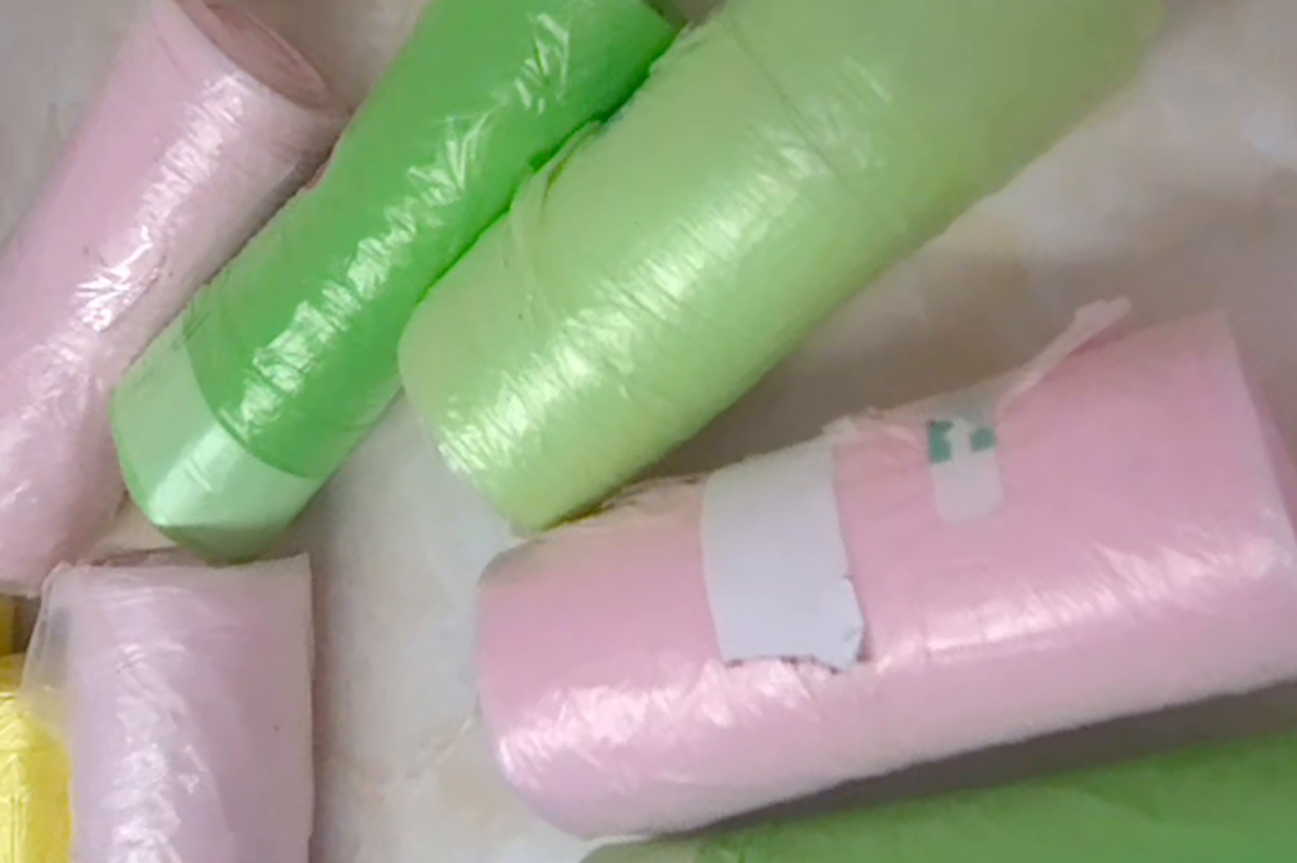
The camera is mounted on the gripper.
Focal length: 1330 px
Which would the camera see as farther away: the pale pink roll at 1041,550 or the pink taped roll at 174,649? The pink taped roll
Whats the length of the pale pink roll at 1041,550
Report lengths in millimeters. No need to be exact. Approximately 129mm
How far is the green roll at 949,8 from where the picture was taken, in millimeters? No need to be exact. Approximately 197mm
